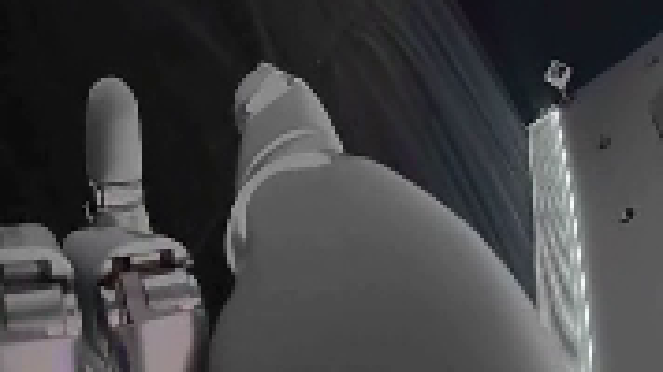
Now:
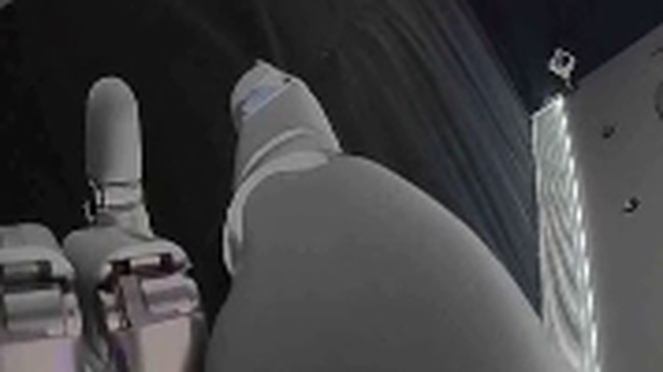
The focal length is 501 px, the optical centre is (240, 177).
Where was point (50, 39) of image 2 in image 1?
[39, 38]
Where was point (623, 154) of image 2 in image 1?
[619, 165]
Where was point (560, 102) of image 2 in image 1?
[556, 113]
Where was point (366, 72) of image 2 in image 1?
[361, 80]
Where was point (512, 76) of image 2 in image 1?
[508, 87]
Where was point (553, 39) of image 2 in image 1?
[548, 49]
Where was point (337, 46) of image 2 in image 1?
[331, 53]
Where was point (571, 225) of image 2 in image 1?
[567, 238]
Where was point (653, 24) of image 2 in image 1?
[649, 35]
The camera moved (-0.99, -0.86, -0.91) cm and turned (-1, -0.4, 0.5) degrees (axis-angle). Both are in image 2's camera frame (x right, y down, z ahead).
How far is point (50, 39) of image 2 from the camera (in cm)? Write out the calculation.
Same point in image 1: (39, 38)
Lens distortion: too large to triangulate
Estimated depth ≈ 68.7 cm
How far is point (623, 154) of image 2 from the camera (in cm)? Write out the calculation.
Same point in image 1: (619, 165)
Lens distortion: too large to triangulate
Estimated depth ≈ 202.1 cm
